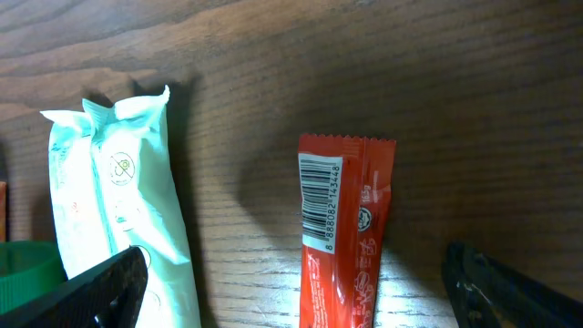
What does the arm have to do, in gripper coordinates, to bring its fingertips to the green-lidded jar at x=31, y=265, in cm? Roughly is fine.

Left 13 cm, then down 4 cm, then forward 4 cm

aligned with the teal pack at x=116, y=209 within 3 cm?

Nope

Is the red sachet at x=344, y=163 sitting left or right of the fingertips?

Right

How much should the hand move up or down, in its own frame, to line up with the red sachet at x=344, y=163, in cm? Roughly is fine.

Up 3 cm

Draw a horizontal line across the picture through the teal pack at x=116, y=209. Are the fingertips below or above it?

Below

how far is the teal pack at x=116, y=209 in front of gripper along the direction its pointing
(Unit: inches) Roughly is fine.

1 in

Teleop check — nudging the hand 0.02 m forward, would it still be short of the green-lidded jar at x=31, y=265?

Yep

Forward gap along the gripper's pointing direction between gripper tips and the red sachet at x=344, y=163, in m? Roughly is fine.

0.02 m

